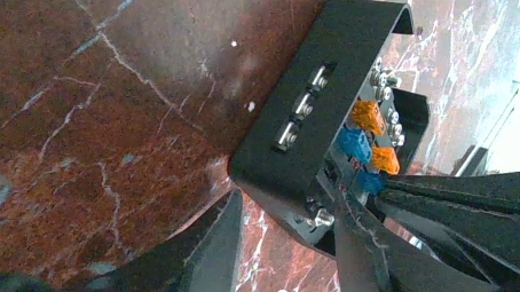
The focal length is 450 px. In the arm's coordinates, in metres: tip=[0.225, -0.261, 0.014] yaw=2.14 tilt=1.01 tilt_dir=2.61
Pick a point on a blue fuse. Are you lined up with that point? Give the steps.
Blue fuse: at (353, 142)
Spot straight below the gripper: (271, 197)
Offset right in the image ≈ 0.033 m
Offset up in the image ≈ 0.010 m
Image right, in the arm's axes = (cos(yaw), sin(yaw)) = (cos(2.14), sin(2.14)) = (-0.539, 0.842)
Image up, in the arm's axes = (-sin(yaw), cos(yaw)) = (-0.842, -0.539)
Move = offset right × image right + offset up × image up = 0.033 × (-0.539, 0.842) + 0.010 × (-0.842, -0.539) = (-0.026, 0.022) m
Goal = tip + move = (0.225, -0.261) + (-0.026, 0.022) = (0.199, -0.239) m
Length of the move = √((-0.026)² + 0.022²) = 0.034 m
Lined up (within 0.02 m)? 0.034 ≥ 0.02, so no
